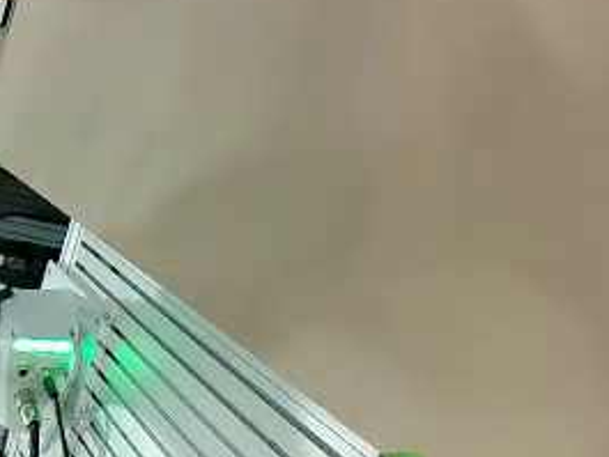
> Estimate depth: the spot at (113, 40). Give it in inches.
29.8 inches
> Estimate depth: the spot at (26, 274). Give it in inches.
78.3 inches
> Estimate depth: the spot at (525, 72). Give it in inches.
14.0 inches
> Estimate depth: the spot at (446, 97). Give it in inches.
15.5 inches
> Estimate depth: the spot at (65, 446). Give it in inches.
37.6 inches
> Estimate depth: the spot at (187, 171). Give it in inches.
23.0 inches
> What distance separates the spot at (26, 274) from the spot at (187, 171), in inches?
60.4 inches
